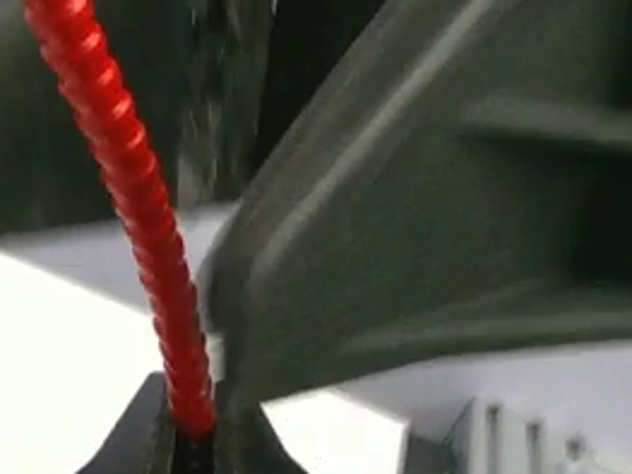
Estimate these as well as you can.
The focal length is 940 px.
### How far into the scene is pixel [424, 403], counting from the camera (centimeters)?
Estimated at 66.5 cm.

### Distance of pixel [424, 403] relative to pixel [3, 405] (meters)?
About 0.302 m, straight-line.

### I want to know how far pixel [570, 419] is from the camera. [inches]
Depth: 26.0 in.

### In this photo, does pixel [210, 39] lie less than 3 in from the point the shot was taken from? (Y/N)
N

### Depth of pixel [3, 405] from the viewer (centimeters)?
Roughly 48.8 cm from the viewpoint.

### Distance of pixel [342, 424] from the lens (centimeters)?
Pixel [342, 424] sits about 58.3 cm away.

